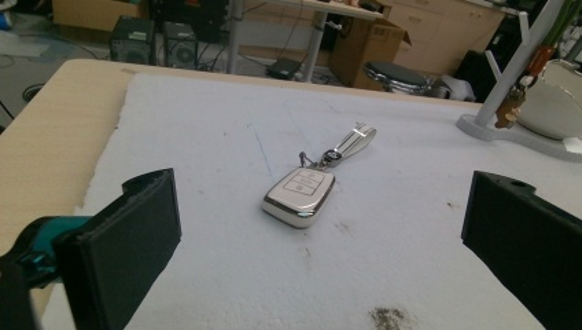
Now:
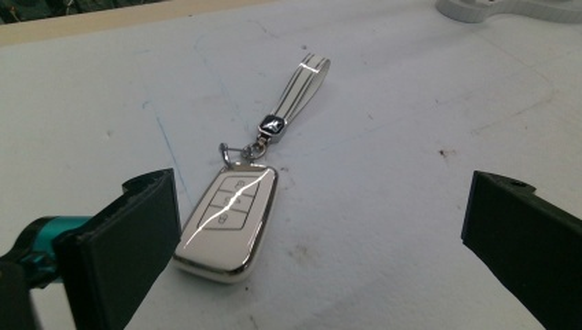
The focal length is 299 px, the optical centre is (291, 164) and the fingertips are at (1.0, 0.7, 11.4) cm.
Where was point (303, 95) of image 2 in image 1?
[354, 145]
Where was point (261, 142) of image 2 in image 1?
[324, 162]
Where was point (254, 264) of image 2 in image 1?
[314, 219]
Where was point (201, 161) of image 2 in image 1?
[282, 163]
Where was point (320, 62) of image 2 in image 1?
[368, 130]
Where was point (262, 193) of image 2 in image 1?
[326, 182]
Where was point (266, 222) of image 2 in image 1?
[325, 200]
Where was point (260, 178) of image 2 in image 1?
[324, 175]
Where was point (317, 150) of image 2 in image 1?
[361, 178]
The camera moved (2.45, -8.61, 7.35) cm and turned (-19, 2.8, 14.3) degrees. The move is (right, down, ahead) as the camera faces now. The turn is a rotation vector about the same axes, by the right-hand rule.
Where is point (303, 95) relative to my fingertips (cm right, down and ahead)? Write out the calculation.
Match in image 1: (354, 145)
Lens distortion: small
With the camera's turn undone = (354, 145) rotated by (19, -2.8, -14.3) degrees = (324, 26)
Shift in y = 26 − 95 = -69 px
Pixels from centre = 26 − 164 = -138 px
Depth = (focal length × move down − pixels from centre × move ahead) ÷ shift = (299 × (-8.61) − (-138) × 7.35) ÷ (-69) = (-2574.39 − (-1014.3)) ÷ (-69) = -1560.09 ÷ (-69) = 22.6 cm
Right of the camera = (x − centre x) × depth ÷ focal length = (303 − 291) × 22.6 ÷ 299 = 0.9 cm
Down from the camera = (y − centre y) × depth ÷ focal length = (95 − 164) × 22.6 ÷ 299 = -5.2 cm
From the fingertips = (right, down, depth) − fingertips = (0.9, -5.2, 22.6) − (1.0, 0.7, 11.4) = (-0.1, -5.9, 11.2) cm
Would the fingertips close on that exact spot? no
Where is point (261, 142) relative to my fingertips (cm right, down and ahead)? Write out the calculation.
Match in image 1: (324, 162)
Lens distortion: small
With the camera's turn undone = (324, 162) rotated by (19, -2.8, -14.3) degrees = (296, 53)
Shift in y = 53 − 142 = -89 px
Pixels from centre = 53 − 164 = -111 px
Depth = (focal length × move down − pixels from centre × move ahead) ÷ shift = (299 × (-8.61) − (-111) × 7.35) ÷ (-89) = (-2574.39 − (-815.85)) ÷ (-89) = -1758.54 ÷ (-89) = 19.8 cm
Right of the camera = (x − centre x) × depth ÷ focal length = (261 − 291) × 19.8 ÷ 299 = -2.0 cm
Down from the camera = (y − centre y) × depth ÷ focal length = (142 − 164) × 19.8 ÷ 299 = -1.5 cm
From the fingertips = (right, down, depth) − fingertips = (-2.0, -1.5, 19.8) − (1.0, 0.7, 11.4) = (-3.0, -2.2, 8.4) cm
Would the fingertips close on that exact spot? no
